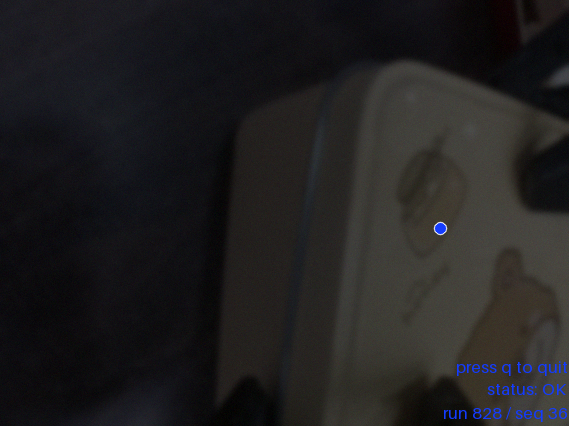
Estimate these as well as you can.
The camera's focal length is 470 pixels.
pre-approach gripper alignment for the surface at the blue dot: Right: 1.9 centimeters, then up: 3.4 centimeters.
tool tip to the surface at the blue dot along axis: 1.7 centimeters.
